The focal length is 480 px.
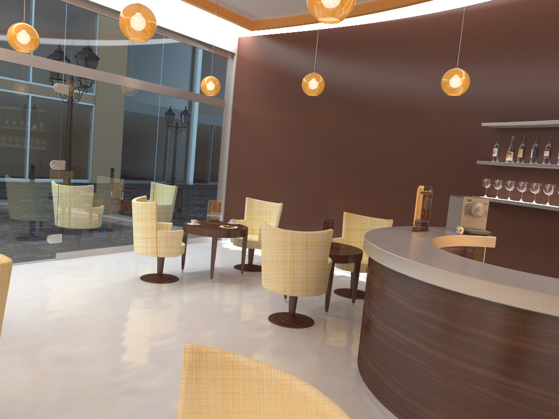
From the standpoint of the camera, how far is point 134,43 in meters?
7.18

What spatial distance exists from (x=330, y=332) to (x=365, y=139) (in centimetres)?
358

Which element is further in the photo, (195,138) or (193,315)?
(195,138)

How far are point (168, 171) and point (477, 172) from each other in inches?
188

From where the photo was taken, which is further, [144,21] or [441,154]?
[441,154]

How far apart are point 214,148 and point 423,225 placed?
525cm

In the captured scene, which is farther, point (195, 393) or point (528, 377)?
point (528, 377)

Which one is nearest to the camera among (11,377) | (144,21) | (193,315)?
(11,377)

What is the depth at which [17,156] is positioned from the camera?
600cm

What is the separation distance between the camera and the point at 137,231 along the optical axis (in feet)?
19.1

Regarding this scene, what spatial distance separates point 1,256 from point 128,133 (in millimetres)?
4985

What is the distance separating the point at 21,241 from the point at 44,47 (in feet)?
8.15

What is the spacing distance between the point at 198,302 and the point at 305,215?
326 centimetres

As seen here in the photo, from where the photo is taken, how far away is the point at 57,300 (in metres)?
4.96

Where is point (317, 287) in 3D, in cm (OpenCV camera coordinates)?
(37, 76, 469)

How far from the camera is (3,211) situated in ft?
19.5

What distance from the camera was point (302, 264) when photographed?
4.57m

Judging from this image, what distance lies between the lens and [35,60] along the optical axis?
6.01 m

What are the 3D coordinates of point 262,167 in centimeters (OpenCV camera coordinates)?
(-31, -75, 867)

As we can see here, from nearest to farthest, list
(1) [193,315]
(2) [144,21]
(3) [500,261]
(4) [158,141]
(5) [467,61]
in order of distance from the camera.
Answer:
(2) [144,21] → (1) [193,315] → (3) [500,261] → (5) [467,61] → (4) [158,141]

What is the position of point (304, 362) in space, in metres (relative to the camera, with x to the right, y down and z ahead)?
(0.20, 1.26, 3.97)

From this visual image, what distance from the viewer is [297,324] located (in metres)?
4.84

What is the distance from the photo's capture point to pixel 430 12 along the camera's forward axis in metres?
6.82
